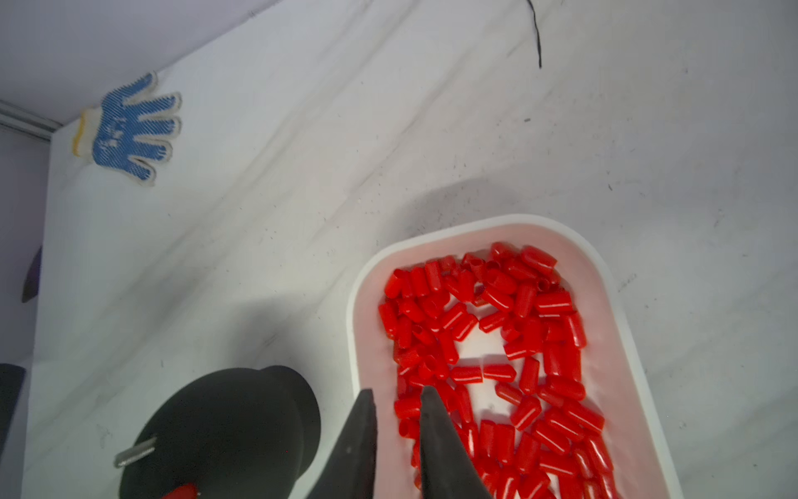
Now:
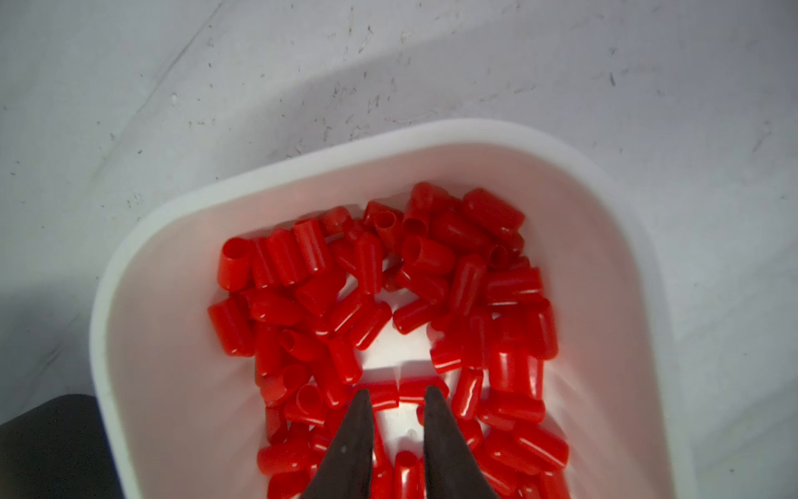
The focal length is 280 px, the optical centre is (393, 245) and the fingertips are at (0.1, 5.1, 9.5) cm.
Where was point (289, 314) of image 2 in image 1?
[418, 315]
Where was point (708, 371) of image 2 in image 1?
[715, 378]
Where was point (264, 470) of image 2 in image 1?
[397, 413]
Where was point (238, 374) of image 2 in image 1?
[385, 349]
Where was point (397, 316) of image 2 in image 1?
[481, 322]
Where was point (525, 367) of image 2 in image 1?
[568, 359]
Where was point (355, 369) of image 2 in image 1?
[454, 355]
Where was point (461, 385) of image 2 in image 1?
[525, 369]
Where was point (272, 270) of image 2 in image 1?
[412, 288]
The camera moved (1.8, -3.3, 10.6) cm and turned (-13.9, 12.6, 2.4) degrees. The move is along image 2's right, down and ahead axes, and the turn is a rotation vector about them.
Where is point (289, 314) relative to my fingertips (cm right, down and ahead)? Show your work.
Same point in image 1: (418, 315)
Lens distortion: small
With the camera's turn undone = (418, 315) rotated by (13.9, -12.6, -2.4) degrees = (357, 246)
Disparity in x = 357 − 289 = 68 px
Pixels from centre = 357 − 393 = -36 px
Depth = (focal length × move right − pixels from centre × move ahead) ÷ disparity = (280 × 1.8 − (-36) × 10.6) ÷ 68 = (504 − (-381.6)) ÷ 68 = 885.6 ÷ 68 = 13.0 cm
Right of the camera ≈ -4.9 cm
Down from the camera ≈ 3.0 cm
From the fingertips = (right, down, depth) − fingertips = (-4.9, 3.0, 13.0) − (0.1, 5.1, 9.5) = (-5.0, -2.1, 3.5) cm
Between the fingers? no
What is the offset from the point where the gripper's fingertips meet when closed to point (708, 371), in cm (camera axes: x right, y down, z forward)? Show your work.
Same point in image 1: (715, 378)
Lens distortion: small
With the camera's turn undone = (715, 378) rotated by (13.9, -12.6, -2.4) degrees = (588, 277)
Disparity in x = 588 − 708 = -120 px
Pixels from centre = 588 − 393 = 195 px
Depth = (focal length × move right − pixels from centre × move ahead) ÷ disparity = (280 × 1.8 − 195 × 10.6) ÷ (-120) = (504 − 2067) ÷ (-120) = -1563 ÷ (-120) = 13.0 cm
Right of the camera ≈ 14.7 cm
Down from the camera ≈ 5.6 cm
From the fingertips = (right, down, depth) − fingertips = (14.7, 5.6, 13.0) − (0.1, 5.1, 9.5) = (14.6, 0.5, 3.5) cm
Between the fingers? no
